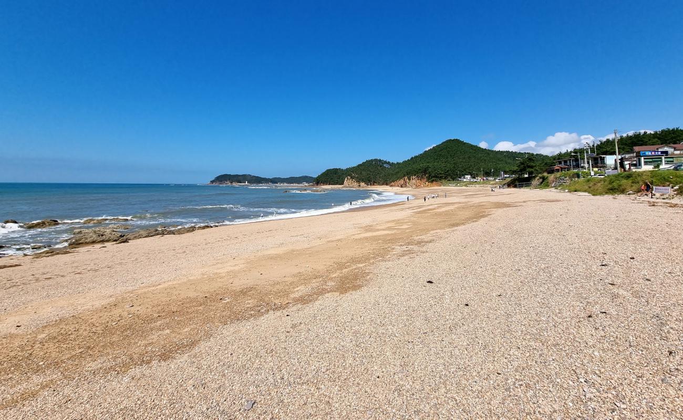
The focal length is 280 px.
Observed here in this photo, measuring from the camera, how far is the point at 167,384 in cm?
329

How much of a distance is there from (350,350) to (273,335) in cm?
127

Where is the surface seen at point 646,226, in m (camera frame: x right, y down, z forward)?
(9.86, 0.52, 9.05)

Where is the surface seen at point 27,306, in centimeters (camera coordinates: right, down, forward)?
(-719, 220, 640)

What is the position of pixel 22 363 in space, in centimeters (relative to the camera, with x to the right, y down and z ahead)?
(-451, 217, 396)

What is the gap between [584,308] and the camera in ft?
13.6

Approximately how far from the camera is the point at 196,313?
533 centimetres

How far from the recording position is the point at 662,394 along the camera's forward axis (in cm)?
246

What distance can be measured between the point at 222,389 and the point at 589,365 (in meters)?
3.96

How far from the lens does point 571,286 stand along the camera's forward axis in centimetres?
502

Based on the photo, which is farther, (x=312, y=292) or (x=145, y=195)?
(x=145, y=195)

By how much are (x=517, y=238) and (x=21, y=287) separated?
15.0 meters

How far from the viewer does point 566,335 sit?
3.53 meters

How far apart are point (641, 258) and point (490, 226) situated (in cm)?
632

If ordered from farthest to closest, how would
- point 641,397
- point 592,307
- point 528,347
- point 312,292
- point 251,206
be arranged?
1. point 251,206
2. point 312,292
3. point 592,307
4. point 528,347
5. point 641,397

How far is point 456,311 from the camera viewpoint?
4.53m

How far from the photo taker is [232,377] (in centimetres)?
333

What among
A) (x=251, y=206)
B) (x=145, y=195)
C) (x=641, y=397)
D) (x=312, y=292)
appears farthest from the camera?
(x=145, y=195)

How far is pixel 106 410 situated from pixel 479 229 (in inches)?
479

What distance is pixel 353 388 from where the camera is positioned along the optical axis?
9.88 feet

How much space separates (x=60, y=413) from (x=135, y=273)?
22.5ft

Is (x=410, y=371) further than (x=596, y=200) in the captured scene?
No

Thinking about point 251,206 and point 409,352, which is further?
point 251,206
